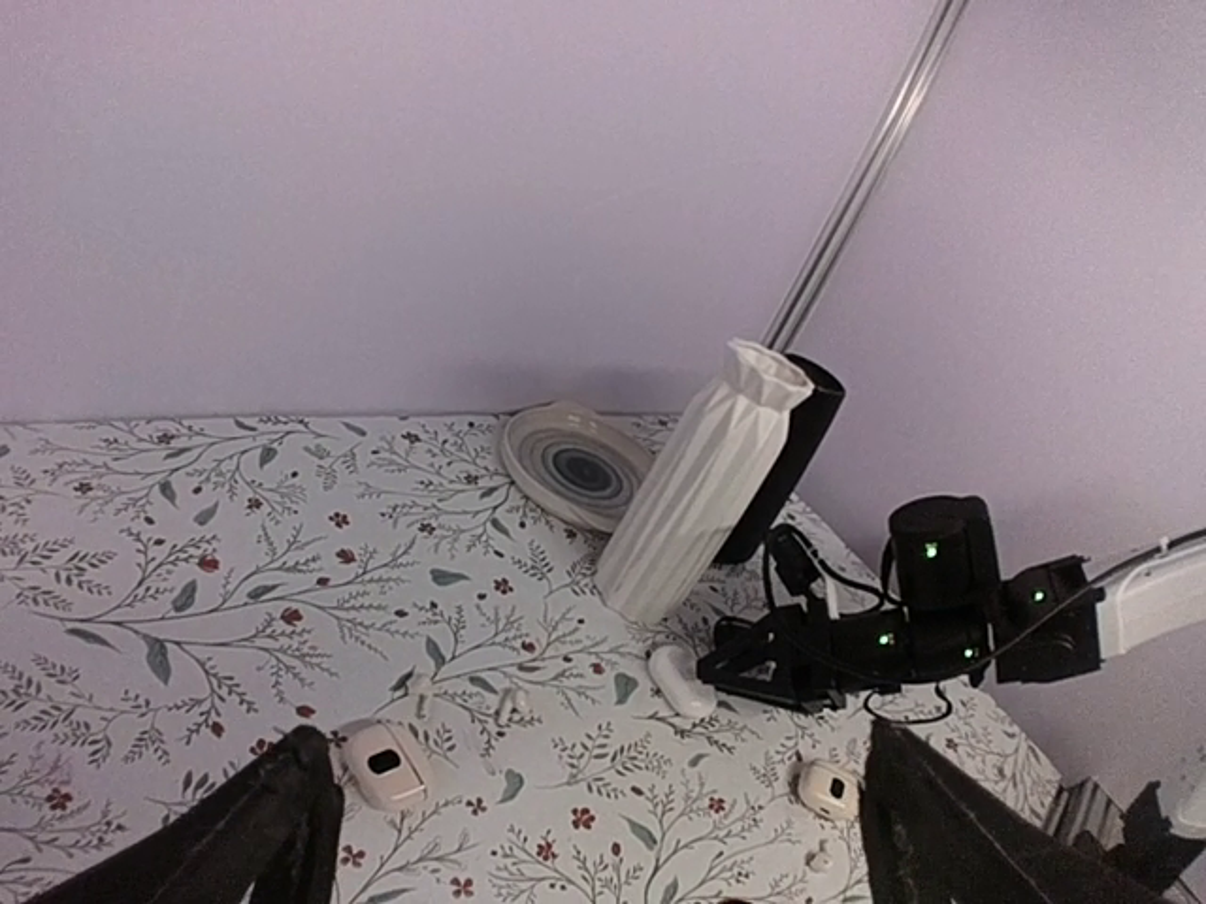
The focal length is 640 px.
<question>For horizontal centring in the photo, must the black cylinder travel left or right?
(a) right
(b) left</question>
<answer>b</answer>
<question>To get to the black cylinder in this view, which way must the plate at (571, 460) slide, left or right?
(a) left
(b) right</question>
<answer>b</answer>
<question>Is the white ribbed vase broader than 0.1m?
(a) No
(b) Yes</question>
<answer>a</answer>
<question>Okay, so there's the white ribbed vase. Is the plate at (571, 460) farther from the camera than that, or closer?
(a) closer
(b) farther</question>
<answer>b</answer>
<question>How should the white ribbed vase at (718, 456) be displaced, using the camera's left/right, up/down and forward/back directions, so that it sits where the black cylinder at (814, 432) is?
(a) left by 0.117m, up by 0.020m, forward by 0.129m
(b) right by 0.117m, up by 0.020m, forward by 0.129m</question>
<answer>b</answer>
